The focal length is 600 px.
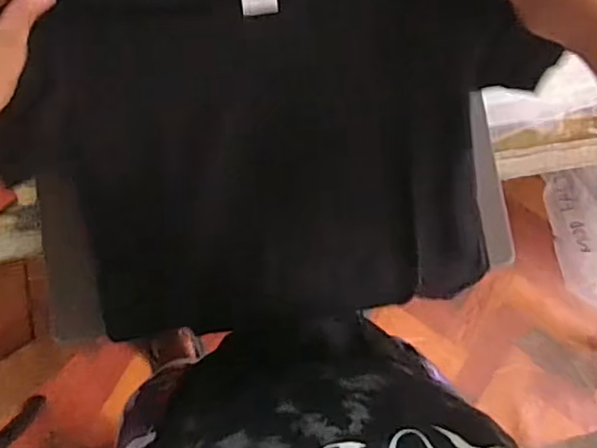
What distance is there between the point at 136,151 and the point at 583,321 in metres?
1.301

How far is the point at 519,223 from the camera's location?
4.611 feet

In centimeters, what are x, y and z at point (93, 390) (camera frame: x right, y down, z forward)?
(-44.8, 34.6, 136.5)

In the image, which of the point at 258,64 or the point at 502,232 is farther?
the point at 502,232

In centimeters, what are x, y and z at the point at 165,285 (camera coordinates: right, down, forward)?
(-10.6, 4.4, 48.6)

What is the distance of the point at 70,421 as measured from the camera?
135.4cm

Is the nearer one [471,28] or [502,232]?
[471,28]

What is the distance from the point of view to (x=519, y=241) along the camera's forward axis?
141.9 cm

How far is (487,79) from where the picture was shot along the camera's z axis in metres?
0.456

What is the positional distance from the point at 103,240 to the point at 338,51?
234 millimetres

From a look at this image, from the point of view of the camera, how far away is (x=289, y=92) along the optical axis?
465mm

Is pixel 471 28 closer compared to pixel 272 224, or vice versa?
pixel 471 28

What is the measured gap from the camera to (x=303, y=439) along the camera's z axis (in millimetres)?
381

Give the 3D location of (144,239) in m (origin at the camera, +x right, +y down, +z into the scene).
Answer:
(-0.122, 0.008, 0.476)

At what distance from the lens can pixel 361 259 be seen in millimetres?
507

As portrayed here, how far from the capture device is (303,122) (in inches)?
18.69

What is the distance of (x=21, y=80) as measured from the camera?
406 mm

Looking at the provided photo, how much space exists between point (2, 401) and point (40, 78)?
53.1cm

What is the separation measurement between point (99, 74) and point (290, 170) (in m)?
0.166

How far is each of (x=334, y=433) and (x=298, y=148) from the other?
0.688 ft

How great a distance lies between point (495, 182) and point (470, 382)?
42.29 inches
